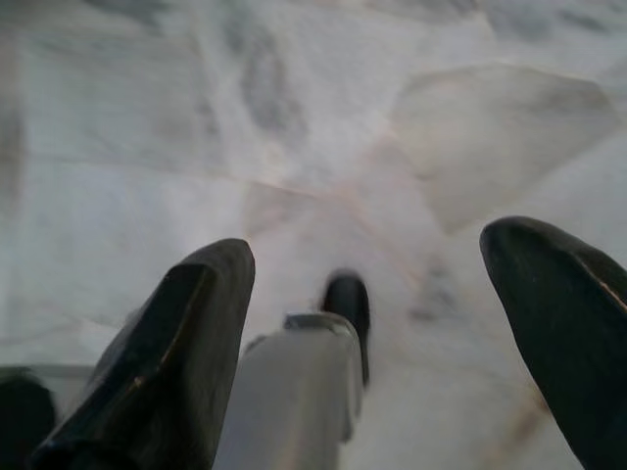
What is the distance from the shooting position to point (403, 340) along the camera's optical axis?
632 mm

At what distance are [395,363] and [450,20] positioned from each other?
57.4 cm

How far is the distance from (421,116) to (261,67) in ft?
0.931

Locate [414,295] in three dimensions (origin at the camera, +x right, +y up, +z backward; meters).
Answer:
(0.167, -0.103, -0.633)

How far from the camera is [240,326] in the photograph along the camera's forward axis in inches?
3.45

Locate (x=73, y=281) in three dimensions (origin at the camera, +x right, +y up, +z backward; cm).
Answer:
(-44.4, -9.3, -73.1)

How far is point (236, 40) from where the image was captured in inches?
26.73

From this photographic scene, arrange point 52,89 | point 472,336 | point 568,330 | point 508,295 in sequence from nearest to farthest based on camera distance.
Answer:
point 568,330
point 508,295
point 472,336
point 52,89

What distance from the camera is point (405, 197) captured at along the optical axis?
64.0 cm

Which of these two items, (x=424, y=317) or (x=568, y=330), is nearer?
(x=568, y=330)

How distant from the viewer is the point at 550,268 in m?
0.074

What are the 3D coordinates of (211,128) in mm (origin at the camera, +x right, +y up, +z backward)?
(-175, 179, -680)

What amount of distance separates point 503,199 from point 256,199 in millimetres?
404

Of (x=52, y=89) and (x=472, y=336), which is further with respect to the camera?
(x=52, y=89)

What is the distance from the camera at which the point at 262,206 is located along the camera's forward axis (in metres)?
0.659

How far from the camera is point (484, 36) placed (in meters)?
0.642

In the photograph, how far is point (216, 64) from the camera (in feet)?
2.256

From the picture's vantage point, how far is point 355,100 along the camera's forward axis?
652 millimetres

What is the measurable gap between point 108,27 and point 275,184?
55.1 cm

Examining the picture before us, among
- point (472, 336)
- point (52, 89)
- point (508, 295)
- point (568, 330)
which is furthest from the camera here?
point (52, 89)

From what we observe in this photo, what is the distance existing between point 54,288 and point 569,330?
85.4 cm

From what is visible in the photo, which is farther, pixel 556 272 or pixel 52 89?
pixel 52 89
